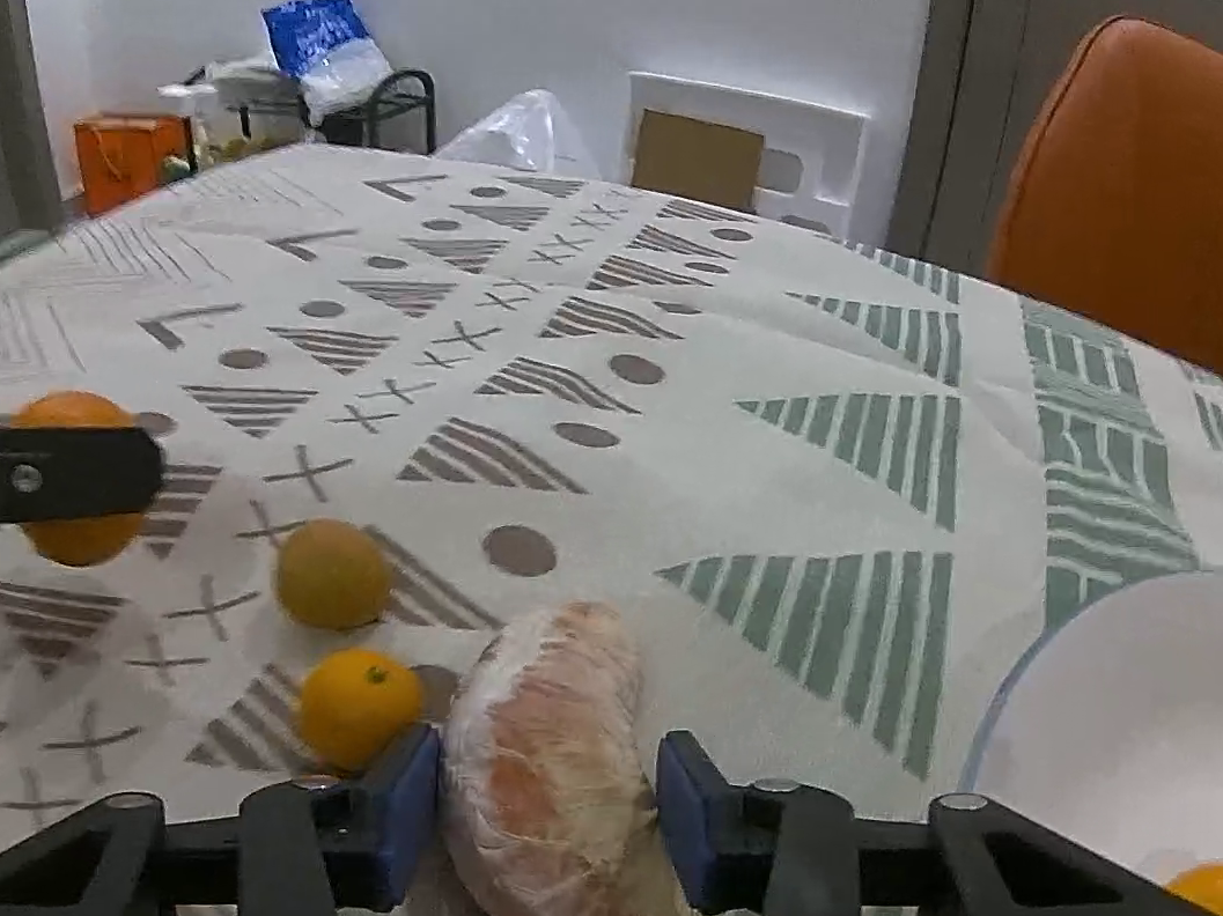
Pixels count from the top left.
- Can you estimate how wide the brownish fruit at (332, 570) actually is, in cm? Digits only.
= 2.7
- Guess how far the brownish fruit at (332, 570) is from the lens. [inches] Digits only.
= 7.5
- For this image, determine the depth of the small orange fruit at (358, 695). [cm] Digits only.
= 16.3
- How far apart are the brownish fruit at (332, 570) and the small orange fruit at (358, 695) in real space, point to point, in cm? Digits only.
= 3.7
